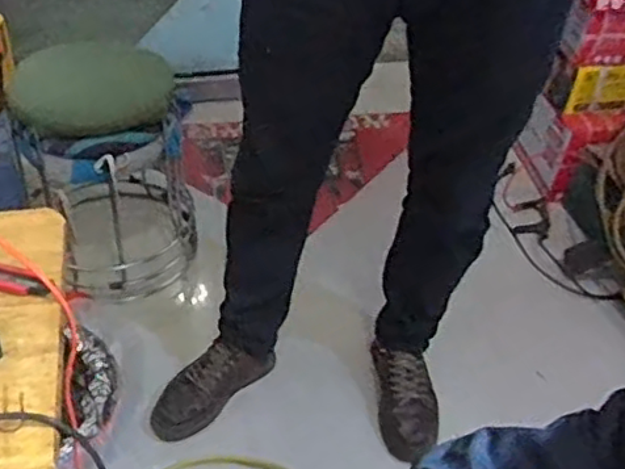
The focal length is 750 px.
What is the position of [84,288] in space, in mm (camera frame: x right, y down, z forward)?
(-439, 103, 1402)

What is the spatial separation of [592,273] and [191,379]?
32.72 inches

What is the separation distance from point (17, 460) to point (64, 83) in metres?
0.72

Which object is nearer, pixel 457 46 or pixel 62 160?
pixel 457 46

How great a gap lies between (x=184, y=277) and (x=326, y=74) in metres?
0.72

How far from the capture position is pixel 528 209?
1690mm

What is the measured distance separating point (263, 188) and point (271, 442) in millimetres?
478

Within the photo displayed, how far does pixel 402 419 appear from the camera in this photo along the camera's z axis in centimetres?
123.5

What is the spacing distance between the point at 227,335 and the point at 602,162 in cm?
90.0

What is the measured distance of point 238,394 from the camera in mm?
1300

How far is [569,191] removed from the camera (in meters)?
1.73

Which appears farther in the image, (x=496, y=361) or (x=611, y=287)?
(x=611, y=287)

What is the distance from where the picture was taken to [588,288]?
5.040 ft

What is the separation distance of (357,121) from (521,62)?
1.10 meters

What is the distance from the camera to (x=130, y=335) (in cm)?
140.8

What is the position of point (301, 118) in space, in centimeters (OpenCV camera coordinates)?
(-1.7, -15.1, 97.7)

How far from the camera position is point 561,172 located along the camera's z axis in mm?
1731

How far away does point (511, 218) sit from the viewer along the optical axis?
1.67m

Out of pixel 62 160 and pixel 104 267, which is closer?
pixel 62 160

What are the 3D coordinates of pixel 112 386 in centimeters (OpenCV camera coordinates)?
(-33.3, 25.2, 121.1)

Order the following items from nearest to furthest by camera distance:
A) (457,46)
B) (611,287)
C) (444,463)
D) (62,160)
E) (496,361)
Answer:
(444,463)
(457,46)
(62,160)
(496,361)
(611,287)

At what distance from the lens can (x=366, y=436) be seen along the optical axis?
4.251 ft

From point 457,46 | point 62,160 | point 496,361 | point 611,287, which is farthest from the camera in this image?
point 611,287
